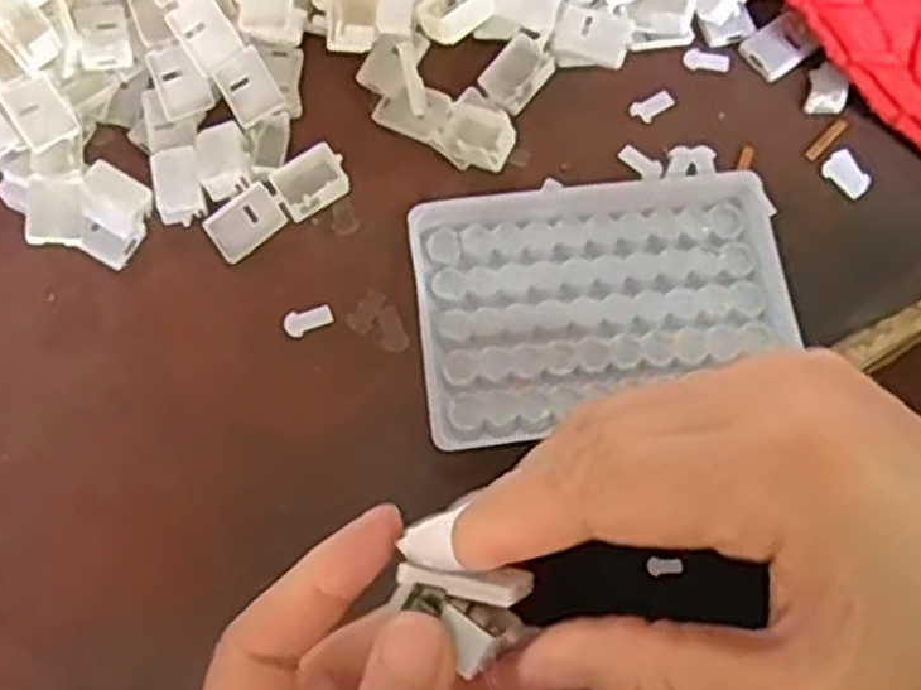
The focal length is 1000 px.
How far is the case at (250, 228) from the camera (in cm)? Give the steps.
Endpoints: (215, 246), (277, 198)
Real span ≈ 3.0 cm
Span in the image = sqrt((277 - 215)^2 + (246 - 198)^2) = 78 px
Distance = focal length * real span / span in the image = 1000 * 3.0 / 78 = 38.5 cm
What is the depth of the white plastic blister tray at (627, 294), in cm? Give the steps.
Endpoints: (421, 331), (784, 270)
Real span ≈ 13.2 cm
Span in the image = sqrt((784 - 421)^2 + (331 - 270)^2) = 368 px
Distance = focal length * real span / span in the image = 1000 * 13.2 / 368 = 35.9 cm
